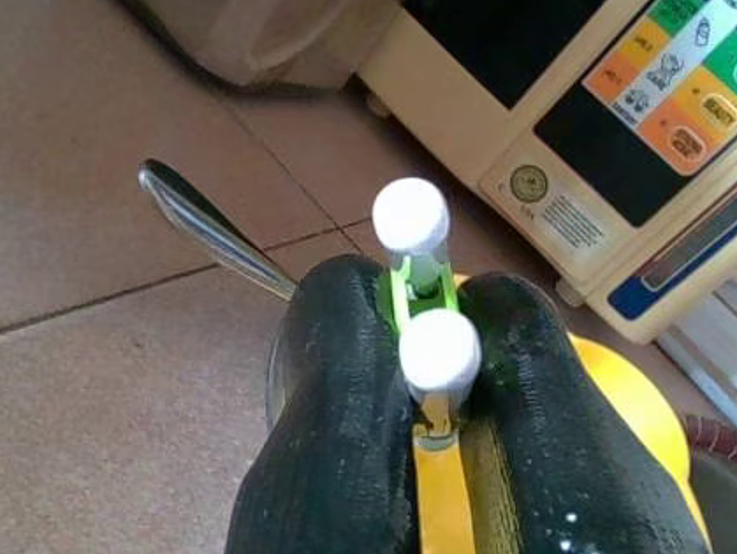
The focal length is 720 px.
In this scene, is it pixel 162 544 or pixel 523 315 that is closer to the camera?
pixel 523 315

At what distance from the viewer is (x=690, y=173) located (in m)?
0.322

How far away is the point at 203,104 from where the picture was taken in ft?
1.000

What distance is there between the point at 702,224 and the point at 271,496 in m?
0.316

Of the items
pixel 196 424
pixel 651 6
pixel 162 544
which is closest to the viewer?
pixel 162 544

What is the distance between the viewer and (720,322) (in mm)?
484

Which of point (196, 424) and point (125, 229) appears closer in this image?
point (196, 424)

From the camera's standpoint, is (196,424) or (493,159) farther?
(493,159)

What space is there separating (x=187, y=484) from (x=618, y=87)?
25.9 cm

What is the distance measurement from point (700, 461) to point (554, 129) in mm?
216

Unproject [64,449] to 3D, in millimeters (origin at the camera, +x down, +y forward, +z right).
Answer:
(40, 166, -71)

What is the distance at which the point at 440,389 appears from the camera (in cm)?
7.3

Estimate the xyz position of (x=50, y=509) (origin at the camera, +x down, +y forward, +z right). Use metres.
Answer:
(0.050, 0.154, -0.069)

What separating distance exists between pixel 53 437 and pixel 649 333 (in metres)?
0.290

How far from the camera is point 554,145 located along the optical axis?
345 millimetres

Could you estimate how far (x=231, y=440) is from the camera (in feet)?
0.640

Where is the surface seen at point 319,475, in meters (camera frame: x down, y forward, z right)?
(0.017, 0.061, -0.004)

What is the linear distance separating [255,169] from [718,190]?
0.685 ft

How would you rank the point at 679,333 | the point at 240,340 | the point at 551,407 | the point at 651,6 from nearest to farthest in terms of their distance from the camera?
the point at 551,407 < the point at 240,340 < the point at 651,6 < the point at 679,333

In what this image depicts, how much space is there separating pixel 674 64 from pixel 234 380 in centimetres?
23.9

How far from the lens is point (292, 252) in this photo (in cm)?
27.7

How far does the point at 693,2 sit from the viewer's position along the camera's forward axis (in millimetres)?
302

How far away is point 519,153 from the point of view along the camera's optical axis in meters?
0.353
